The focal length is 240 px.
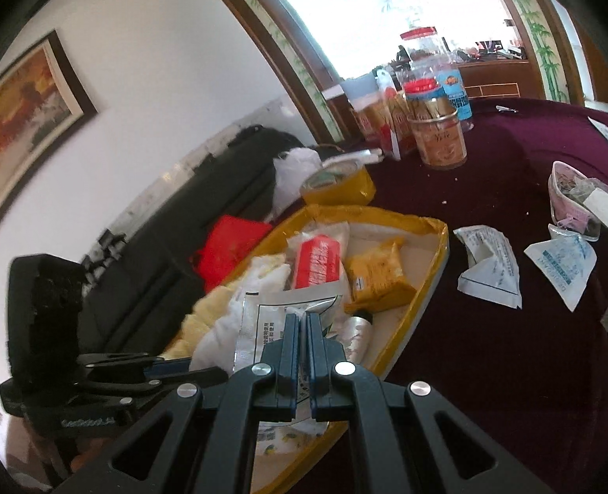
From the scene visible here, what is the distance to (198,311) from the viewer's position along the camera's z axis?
215 mm

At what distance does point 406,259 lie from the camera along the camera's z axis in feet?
0.715

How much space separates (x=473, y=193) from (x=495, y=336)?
19.0 centimetres

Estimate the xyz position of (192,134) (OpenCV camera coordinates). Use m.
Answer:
(-0.661, -0.678, 1.221)

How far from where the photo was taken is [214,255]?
2.887 ft

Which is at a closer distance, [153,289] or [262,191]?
[153,289]

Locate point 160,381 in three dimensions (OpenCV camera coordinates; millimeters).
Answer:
(-84, 78, 106)

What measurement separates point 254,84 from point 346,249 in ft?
5.310

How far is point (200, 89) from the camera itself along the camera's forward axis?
1.162 meters

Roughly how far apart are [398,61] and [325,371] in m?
1.424

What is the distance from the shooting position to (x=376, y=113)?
0.357 meters

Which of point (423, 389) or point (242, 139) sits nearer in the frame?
point (423, 389)

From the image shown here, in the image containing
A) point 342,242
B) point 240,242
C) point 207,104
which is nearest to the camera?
point 342,242

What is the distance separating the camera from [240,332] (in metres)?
0.132

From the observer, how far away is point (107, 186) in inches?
37.22

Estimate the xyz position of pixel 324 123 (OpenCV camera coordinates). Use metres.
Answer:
(0.145, -0.894, 1.590)

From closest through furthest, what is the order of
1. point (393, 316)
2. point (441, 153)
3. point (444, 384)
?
point (444, 384), point (393, 316), point (441, 153)

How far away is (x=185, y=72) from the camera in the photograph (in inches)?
41.80

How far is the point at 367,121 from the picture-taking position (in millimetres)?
404

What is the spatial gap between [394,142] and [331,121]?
1.380m

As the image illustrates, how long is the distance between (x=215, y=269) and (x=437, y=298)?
817mm

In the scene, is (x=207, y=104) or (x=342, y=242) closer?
(x=342, y=242)

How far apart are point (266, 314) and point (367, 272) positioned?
0.100 metres
